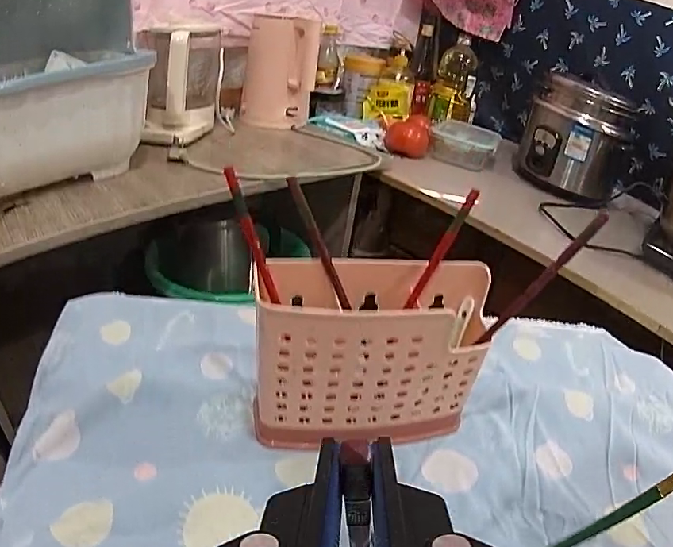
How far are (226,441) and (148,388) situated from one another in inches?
3.44

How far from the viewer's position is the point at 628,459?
398 millimetres

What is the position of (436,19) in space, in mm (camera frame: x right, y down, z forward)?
(272, -728, 1237)

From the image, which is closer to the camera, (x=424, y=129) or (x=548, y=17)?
(x=424, y=129)

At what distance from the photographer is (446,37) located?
4.039ft

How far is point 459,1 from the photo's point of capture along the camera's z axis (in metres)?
1.205

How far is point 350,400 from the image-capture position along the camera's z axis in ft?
1.220

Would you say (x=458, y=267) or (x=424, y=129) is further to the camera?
(x=424, y=129)

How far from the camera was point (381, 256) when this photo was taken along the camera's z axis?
45.63 inches

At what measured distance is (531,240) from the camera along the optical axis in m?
0.766

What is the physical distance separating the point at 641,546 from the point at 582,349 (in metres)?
0.264

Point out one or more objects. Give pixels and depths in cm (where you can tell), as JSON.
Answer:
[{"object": "lidded dish rack", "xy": [21, 127], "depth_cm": 52.5}, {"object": "rice cooker", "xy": [582, 139], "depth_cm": 90.8}, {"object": "light blue tablecloth", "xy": [132, 444], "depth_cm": 36.5}, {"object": "pink perforated utensil holder", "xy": [367, 365], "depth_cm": 35.2}, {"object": "L-shaped counter", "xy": [52, 214], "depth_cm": 56.9}, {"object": "dark red-brown chopstick", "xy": [358, 516]}]

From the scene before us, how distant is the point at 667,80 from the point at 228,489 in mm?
1257

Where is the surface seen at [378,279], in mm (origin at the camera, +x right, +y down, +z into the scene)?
(34, 4, 391)

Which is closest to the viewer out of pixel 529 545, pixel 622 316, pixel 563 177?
pixel 529 545

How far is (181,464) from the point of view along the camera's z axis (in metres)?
0.355

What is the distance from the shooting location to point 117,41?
691 millimetres

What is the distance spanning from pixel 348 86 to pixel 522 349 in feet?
2.782
